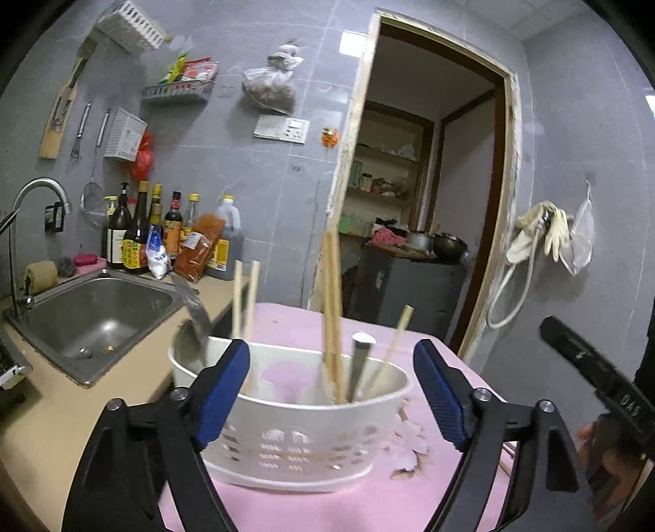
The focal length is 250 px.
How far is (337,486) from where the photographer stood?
173 mm

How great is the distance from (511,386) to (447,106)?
203.6cm

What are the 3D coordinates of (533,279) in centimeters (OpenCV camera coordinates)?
(82.7, 1.3, 77.0)

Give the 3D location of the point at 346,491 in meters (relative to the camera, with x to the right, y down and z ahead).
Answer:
(0.017, 0.207, 0.176)

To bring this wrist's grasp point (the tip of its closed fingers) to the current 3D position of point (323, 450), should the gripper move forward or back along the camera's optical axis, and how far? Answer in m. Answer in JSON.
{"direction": "forward", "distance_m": 0.025}

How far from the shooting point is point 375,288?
1369 mm

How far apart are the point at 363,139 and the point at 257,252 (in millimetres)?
1673

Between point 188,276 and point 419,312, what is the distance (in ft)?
3.72

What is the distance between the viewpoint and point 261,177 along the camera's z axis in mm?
739

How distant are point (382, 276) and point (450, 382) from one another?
4.055 ft

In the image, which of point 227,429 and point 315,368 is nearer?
point 227,429

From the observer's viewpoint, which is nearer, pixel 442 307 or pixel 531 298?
pixel 531 298

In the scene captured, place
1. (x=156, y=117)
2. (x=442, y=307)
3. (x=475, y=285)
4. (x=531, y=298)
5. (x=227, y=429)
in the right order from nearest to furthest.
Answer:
(x=227, y=429) < (x=156, y=117) < (x=531, y=298) < (x=475, y=285) < (x=442, y=307)

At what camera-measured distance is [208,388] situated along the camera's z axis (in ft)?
0.25

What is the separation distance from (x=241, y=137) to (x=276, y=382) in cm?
77.3

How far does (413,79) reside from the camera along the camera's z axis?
143.4cm

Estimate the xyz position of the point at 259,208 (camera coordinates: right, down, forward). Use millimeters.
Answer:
(-222, -217, 763)

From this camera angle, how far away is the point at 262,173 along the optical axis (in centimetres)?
73.7

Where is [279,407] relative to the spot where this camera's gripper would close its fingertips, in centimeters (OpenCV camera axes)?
(-3.0, 4.5, 0.7)

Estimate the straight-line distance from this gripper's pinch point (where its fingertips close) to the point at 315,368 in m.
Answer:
0.10

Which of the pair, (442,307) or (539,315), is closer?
(539,315)

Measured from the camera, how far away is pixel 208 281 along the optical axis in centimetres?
67.4

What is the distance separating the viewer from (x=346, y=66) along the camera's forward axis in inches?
26.04

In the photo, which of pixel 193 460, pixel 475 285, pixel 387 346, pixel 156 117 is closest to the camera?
pixel 193 460

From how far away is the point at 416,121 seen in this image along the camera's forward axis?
5.970 feet

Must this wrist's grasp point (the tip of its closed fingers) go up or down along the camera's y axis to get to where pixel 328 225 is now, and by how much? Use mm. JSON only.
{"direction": "up", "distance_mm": 200}

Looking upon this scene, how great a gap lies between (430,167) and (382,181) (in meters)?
0.45
